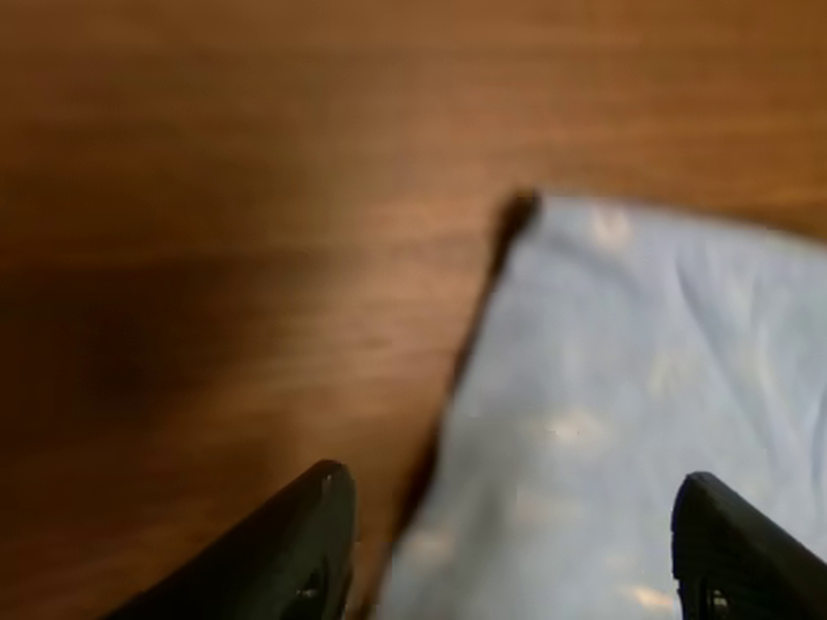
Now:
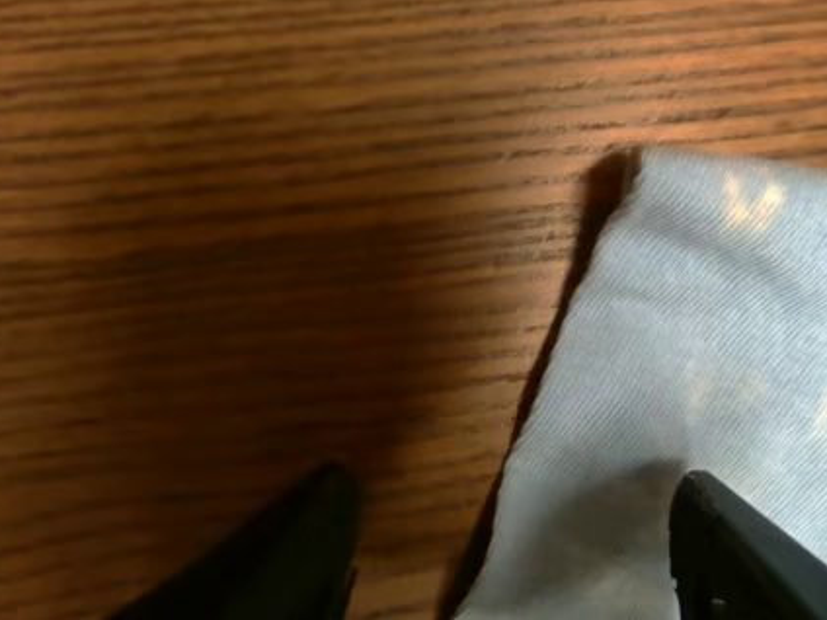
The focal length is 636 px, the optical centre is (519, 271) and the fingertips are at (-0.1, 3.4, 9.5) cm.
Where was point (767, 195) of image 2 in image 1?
[621, 225]
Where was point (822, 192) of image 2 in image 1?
[653, 223]
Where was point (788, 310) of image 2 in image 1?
[633, 302]
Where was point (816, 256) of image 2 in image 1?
[649, 265]
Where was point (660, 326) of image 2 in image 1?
[551, 312]
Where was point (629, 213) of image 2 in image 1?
[533, 235]
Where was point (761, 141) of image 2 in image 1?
[613, 184]
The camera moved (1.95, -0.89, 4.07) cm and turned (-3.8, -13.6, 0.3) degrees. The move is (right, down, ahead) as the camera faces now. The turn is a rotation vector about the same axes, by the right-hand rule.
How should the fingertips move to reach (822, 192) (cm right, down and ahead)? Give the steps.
Match in image 1: (653, 223)
Lens distortion: small
Corrected for the turn = (653, 223) rotated by (3.8, 13.6, -0.3) degrees = (824, 173)
Parallax in y = 173 - 192 = -19 px
Pixels from centre = 173 - 271 = -98 px
Depth = (focal length * move down - pixels from centre * move ahead) / parallax = (636 * (-0.89) - (-98) * 4.07) / (-19) = (-566.04 - (-398.86)) / (-19) = -167.18 / (-19) = 8.8 cm
Right of the camera = (x - centre x) * depth / focal length = (822 - 519) * 8.8 / 636 = 4.2 cm
Down from the camera = (y - centre y) * depth / focal length = (192 - 271) * 8.8 / 636 = -1.1 cm
From the fingertips = (right, down, depth) - fingertips = (4.2, -1.1, 8.8) - (-0.1, 3.4, 9.5) = (4.3, -4.5, -0.7) cm
Would the fingertips close on that exact spot? no
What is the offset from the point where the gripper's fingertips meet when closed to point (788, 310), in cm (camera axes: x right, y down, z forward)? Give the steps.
Match in image 1: (633, 302)
Lens distortion: small
Corrected for the turn = (633, 302) rotated by (3.8, 13.6, -0.3) degrees = (799, 259)
Parallax in y = 259 - 310 = -51 px
Pixels from centre = 259 - 271 = -12 px
Depth = (focal length * move down - pixels from centre * move ahead) / parallax = (636 * (-0.89) - (-12) * 4.07) / (-51) = (-566.04 - (-48.84)) / (-51) = -517.2 / (-51) = 10.1 cm
Right of the camera = (x - centre x) * depth / focal length = (788 - 519) * 10.1 / 636 = 4.3 cm
Down from the camera = (y - centre y) * depth / focal length = (310 - 271) * 10.1 / 636 = 0.6 cm
From the fingertips = (right, down, depth) - fingertips = (4.3, 0.6, 10.1) - (-0.1, 3.4, 9.5) = (4.4, -2.8, 0.6) cm
Would the fingertips close on that exact spot? no
